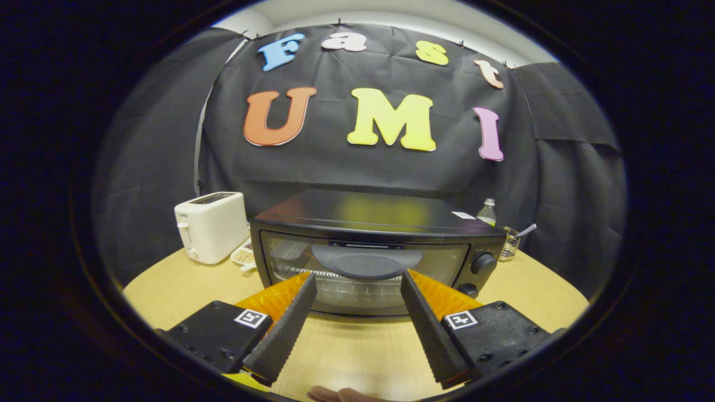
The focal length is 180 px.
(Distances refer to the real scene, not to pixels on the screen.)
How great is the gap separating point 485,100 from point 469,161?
0.456 m

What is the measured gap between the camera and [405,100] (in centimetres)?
61.1

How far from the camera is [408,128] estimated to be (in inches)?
24.37

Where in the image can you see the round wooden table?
[178, 290]

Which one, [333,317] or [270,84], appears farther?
[270,84]

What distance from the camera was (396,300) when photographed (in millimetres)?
204

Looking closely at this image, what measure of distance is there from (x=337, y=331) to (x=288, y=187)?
1.834 feet

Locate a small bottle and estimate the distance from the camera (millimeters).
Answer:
(486, 212), 402 millimeters

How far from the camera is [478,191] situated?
669 millimetres

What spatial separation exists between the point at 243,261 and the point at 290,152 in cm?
45.6

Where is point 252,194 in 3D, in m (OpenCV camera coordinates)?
(-0.426, -0.065, 0.622)

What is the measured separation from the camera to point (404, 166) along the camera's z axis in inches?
24.96

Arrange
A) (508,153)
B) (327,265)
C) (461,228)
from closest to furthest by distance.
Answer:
(327,265) < (461,228) < (508,153)

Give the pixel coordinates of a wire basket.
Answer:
(511,246)

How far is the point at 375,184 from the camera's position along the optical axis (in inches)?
25.12

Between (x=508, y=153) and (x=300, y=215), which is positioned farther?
(x=508, y=153)

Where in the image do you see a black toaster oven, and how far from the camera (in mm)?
[368,223], 201 mm

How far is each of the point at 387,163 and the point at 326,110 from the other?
0.335 meters

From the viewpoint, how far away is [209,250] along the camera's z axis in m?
0.300

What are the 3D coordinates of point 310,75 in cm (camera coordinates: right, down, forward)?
(-22.2, -66.0, 56.2)

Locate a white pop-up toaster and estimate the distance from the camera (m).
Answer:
(211, 225), 0.305 m

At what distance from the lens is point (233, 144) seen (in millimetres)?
577

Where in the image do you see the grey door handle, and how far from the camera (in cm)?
(365, 261), 16.7 cm
